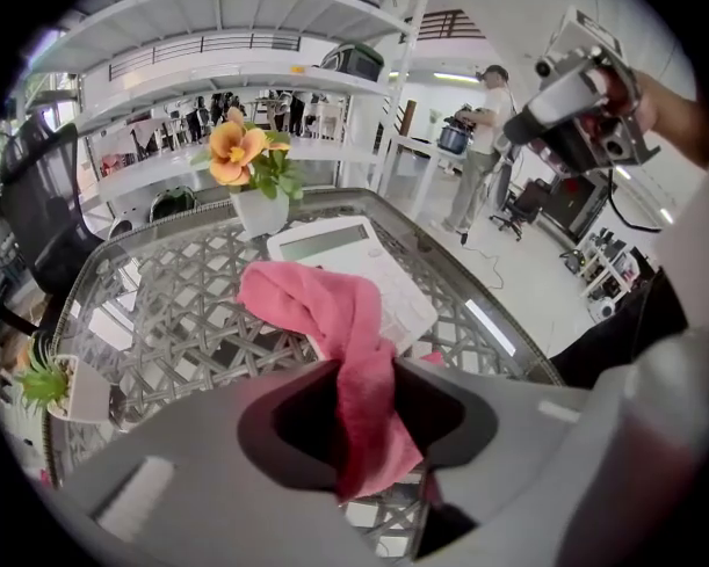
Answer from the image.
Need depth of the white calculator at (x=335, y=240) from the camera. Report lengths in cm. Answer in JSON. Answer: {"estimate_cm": 17.7}
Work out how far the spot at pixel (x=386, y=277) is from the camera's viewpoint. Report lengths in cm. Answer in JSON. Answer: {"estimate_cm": 17.4}
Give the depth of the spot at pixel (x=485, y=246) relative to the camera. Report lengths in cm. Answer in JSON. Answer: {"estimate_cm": 178.7}
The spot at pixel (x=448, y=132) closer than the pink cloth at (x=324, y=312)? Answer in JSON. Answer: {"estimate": false}
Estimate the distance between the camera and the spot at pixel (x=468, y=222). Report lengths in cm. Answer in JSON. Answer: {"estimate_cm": 160.1}
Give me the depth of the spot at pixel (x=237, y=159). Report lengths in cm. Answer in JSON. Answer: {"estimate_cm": 12.2}
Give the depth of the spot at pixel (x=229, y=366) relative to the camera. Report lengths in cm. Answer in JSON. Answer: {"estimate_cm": 12.5}
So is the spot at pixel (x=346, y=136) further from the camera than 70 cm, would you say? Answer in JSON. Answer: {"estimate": true}
